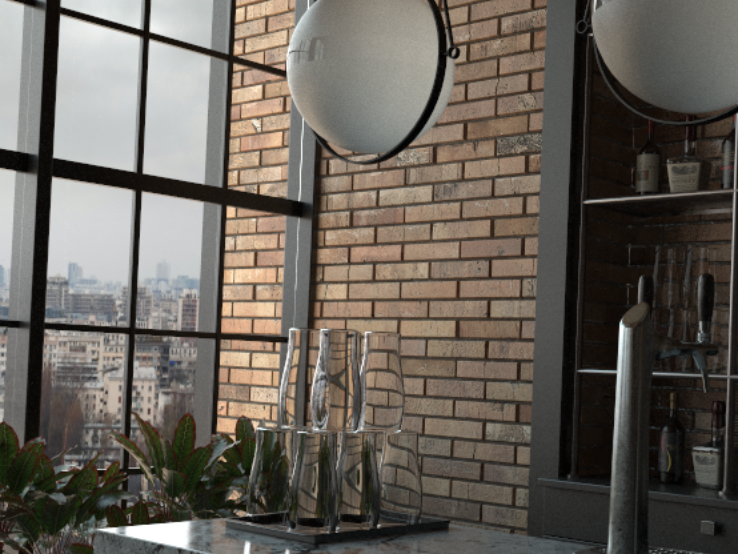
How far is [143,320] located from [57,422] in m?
0.49

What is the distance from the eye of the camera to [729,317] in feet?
11.7

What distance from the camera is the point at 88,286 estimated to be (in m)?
4.16

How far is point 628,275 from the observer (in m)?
4.23

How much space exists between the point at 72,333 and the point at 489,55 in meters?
1.77

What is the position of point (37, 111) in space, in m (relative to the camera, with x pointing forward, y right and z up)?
(3.98, -1.09, 0.54)

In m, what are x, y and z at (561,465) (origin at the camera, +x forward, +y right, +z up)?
(3.91, 0.64, -0.63)

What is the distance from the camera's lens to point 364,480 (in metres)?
2.40

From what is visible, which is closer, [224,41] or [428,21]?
[428,21]

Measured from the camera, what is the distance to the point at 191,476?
151 inches

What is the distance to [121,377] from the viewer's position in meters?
4.25

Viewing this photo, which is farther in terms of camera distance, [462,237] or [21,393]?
[462,237]

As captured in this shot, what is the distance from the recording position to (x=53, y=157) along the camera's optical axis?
161 inches

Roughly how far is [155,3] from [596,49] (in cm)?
272

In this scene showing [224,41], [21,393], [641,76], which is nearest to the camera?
[641,76]

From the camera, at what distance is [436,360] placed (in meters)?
4.33

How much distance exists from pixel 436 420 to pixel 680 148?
130 centimetres

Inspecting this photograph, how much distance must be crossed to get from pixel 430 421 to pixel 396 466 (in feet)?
6.04

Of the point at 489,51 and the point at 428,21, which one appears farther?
the point at 489,51

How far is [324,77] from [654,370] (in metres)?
1.89

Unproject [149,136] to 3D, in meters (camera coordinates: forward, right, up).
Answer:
(4.36, -0.79, 0.51)

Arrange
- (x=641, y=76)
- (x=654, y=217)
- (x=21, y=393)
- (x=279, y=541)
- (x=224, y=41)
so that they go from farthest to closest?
(x=224, y=41)
(x=654, y=217)
(x=21, y=393)
(x=279, y=541)
(x=641, y=76)

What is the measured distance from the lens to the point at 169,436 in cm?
439
